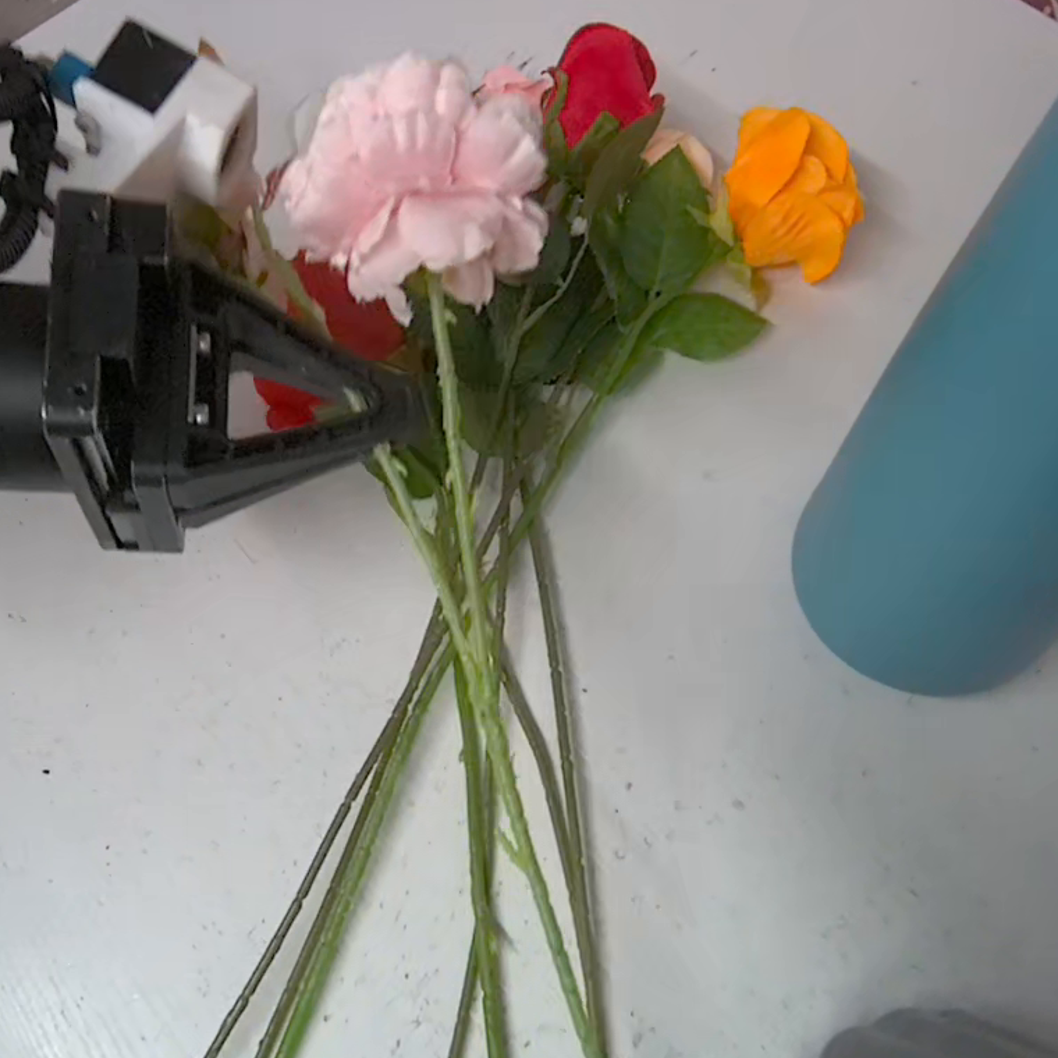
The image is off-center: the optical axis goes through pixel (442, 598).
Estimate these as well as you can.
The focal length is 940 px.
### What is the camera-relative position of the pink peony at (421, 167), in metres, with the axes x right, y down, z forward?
(-0.008, -0.120, 0.278)

